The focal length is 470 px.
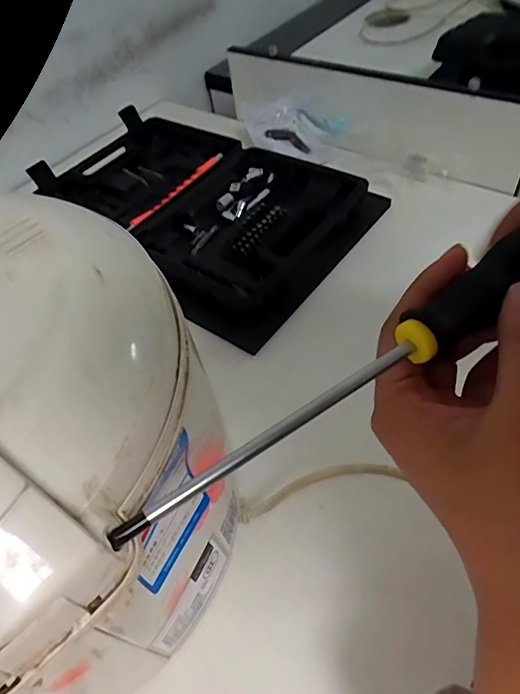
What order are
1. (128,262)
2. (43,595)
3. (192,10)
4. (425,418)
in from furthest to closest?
(192,10)
(128,262)
(425,418)
(43,595)

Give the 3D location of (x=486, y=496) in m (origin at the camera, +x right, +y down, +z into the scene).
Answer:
(0.073, 0.048, 0.152)

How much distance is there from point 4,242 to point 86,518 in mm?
122

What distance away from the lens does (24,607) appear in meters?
0.122

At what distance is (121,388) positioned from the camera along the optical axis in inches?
6.28

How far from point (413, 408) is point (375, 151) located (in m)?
0.460

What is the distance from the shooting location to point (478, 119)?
48.9cm

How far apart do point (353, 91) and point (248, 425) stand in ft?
1.323

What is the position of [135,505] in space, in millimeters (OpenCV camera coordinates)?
(-43, 55, 163)

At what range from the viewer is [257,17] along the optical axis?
3.346 ft

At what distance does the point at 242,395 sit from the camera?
0.394m

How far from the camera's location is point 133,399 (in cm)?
16.1

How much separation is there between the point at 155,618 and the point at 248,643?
0.275ft

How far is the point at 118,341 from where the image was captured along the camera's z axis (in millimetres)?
167

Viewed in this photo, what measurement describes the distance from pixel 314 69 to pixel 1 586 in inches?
23.34

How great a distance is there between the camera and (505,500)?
0.149 meters

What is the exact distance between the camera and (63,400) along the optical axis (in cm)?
15.0

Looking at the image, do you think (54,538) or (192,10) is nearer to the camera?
(54,538)

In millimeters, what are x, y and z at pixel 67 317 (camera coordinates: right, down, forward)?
(-66, -10, 162)

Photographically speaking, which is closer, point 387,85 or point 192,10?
point 387,85

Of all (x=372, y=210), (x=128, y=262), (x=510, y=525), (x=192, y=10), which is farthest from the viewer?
(x=192, y=10)

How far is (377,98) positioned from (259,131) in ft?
0.522

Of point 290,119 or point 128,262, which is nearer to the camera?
point 128,262
